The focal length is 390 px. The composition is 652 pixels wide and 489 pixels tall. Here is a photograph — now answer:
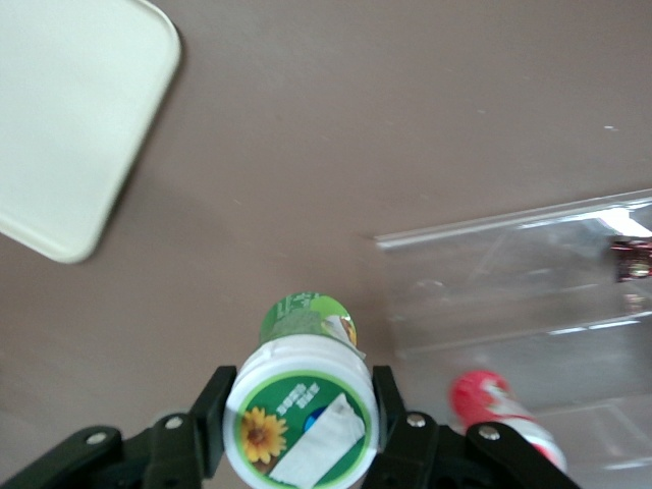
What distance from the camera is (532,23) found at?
35.2 cm

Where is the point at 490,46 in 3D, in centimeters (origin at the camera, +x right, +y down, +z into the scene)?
(14.6, -18.2, 35.6)

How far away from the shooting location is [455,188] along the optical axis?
0.387m

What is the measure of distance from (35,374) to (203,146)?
1.087ft

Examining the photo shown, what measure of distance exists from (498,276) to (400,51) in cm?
24.3

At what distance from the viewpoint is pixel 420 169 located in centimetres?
38.4

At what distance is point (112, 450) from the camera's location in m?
0.099

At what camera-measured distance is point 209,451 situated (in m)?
0.113

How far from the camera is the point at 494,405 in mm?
288

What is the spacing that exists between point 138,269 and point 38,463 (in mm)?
350

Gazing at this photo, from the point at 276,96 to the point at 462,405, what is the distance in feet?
1.043

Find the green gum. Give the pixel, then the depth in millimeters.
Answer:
(300,406), 128 millimeters

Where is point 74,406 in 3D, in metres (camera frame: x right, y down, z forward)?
(-0.299, 0.190, 0.454)

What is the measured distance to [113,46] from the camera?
36.0cm

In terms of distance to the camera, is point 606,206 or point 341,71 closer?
point 341,71

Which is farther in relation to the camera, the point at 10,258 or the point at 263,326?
the point at 10,258

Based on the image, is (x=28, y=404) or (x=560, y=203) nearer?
(x=560, y=203)

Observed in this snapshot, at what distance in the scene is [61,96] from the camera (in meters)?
0.371
